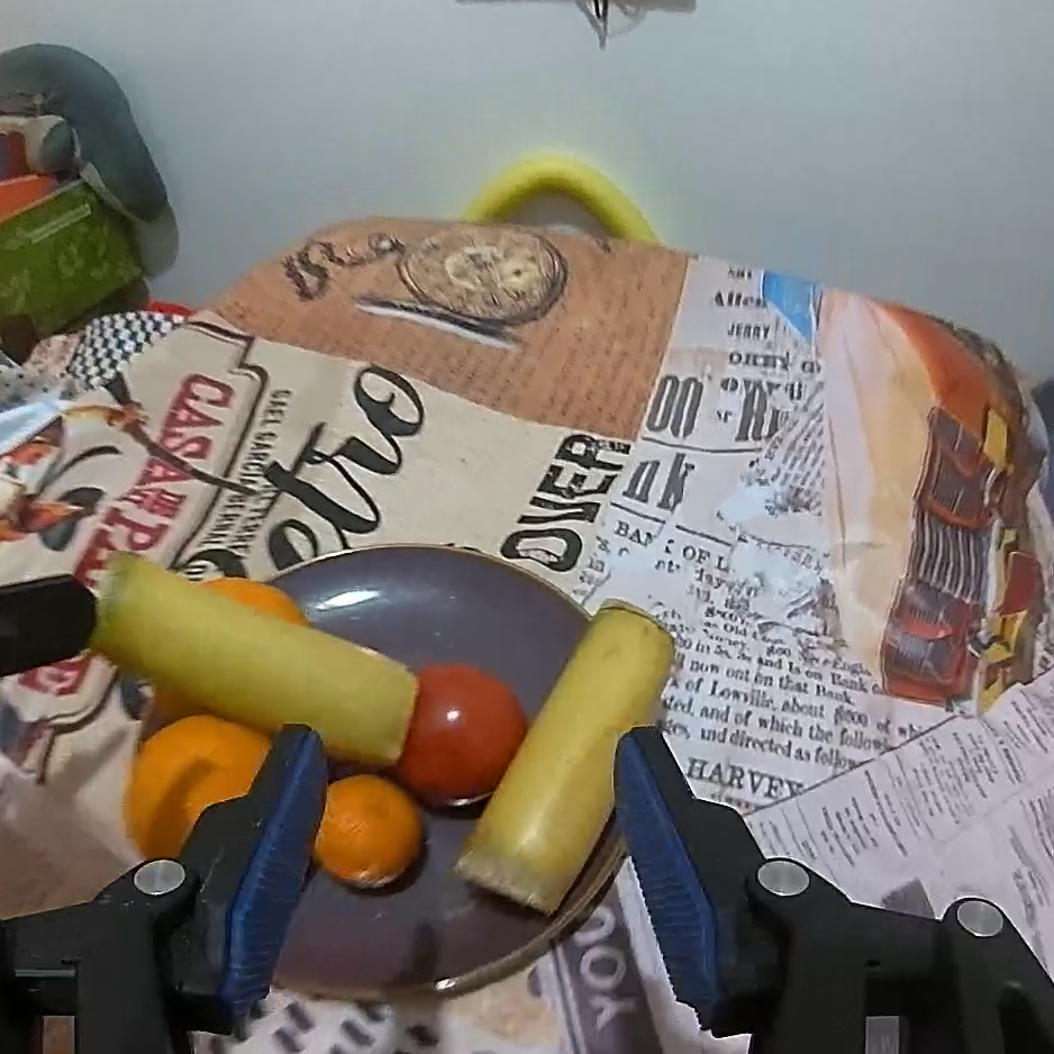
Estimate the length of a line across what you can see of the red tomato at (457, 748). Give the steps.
Actual size ≈ 4.7 cm
Endpoints: (441, 804), (480, 671)
Apparent size = √((480 − 441)² + (804 − 671)²) = 139 px
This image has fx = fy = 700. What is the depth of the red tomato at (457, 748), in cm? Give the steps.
Distance = focal length × actual size ÷ apparent size = 700 × 4.7 ÷ 139 = 23.7 cm
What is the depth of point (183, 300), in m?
1.529
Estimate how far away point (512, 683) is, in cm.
27.2
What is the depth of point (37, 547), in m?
0.334
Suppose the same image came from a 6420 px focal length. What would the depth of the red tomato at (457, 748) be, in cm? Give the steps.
Distance = focal length × actual size ÷ apparent size = 6420 × 4.7 ÷ 139 = 217.1 cm
